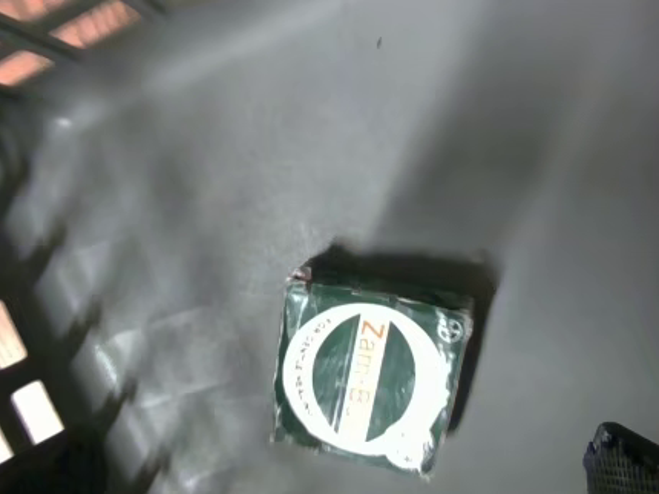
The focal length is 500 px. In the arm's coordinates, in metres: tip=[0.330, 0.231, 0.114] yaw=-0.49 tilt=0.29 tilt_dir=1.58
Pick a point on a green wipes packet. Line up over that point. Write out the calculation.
Green wipes packet: pixel (376, 335)
Spot straight below the gripper: (367, 337)
Error right in the picture ~ 0.003 m
Error up in the picture ~ 0.001 m
Picture right, in the arm's axes = (cos(yaw), sin(yaw)) = (cos(-0.49), sin(-0.49)) = (0.882, -0.471)
Picture up, in the arm's axes = (-sin(yaw), cos(yaw)) = (0.471, 0.882)
Move = error right * picture right + error up * picture up = 0.003 * (0.882, -0.471) + 0.001 * (0.471, 0.882) = (0.003, -0.001) m
Goal = tip + move = (0.330, 0.231) + (0.003, -0.001) = (0.333, 0.230) m
Distance to move = sqrt(0.003**2 + (-0.001)**2) = 0.003 m
Lined up before moving (within 0.02 m)? 0.003 < 0.02, so yes
